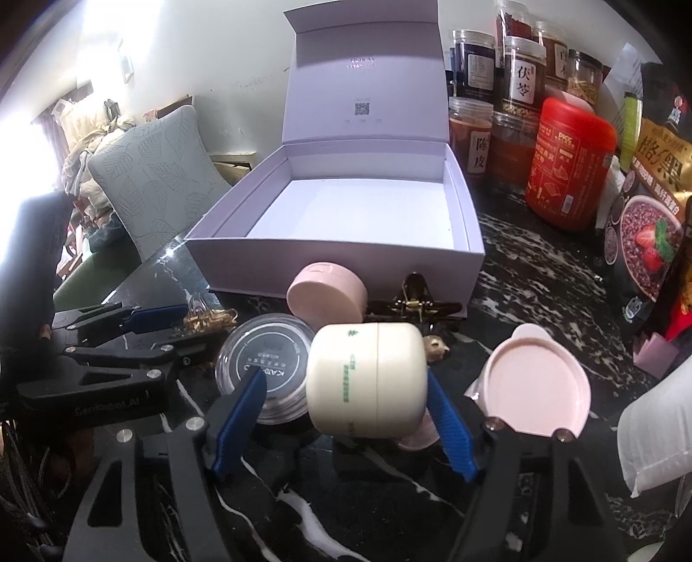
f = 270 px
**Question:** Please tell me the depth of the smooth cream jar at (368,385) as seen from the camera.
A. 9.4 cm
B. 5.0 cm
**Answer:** A.

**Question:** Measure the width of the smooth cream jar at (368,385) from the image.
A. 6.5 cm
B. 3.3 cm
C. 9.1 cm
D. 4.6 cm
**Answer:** D.

